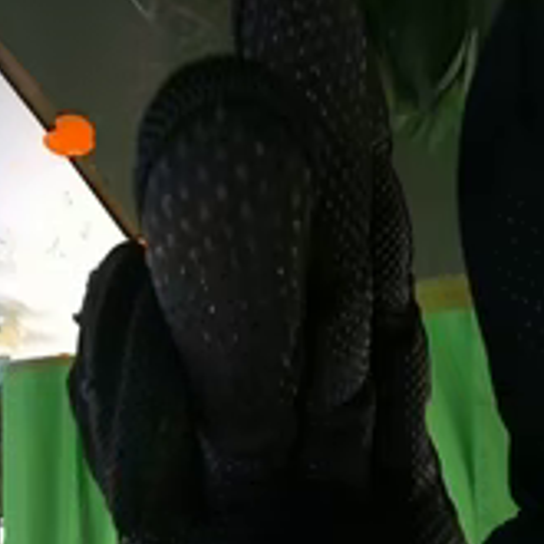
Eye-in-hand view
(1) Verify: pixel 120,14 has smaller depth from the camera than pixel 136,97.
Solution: Yep.
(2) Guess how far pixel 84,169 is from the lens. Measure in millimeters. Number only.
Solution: 164
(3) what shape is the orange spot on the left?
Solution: A roundish blob
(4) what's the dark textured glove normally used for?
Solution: It's worn to cover and protect the hand.
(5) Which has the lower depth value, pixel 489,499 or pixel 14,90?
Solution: pixel 14,90
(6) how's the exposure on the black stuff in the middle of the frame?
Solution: It's underexposed, with much of the detail lost in shadow.
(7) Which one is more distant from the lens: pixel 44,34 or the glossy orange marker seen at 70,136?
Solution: glossy orange marker seen at 70,136
